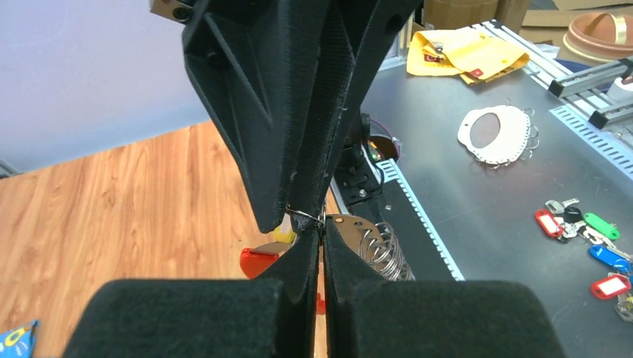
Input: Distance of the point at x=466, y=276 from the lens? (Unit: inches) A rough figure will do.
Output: Approximately 18 in
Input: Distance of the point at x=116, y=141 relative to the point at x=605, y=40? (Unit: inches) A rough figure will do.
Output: Approximately 59 in
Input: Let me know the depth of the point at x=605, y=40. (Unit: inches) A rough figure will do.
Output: Approximately 41 in
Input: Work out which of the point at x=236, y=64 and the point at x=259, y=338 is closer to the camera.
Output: The point at x=259, y=338
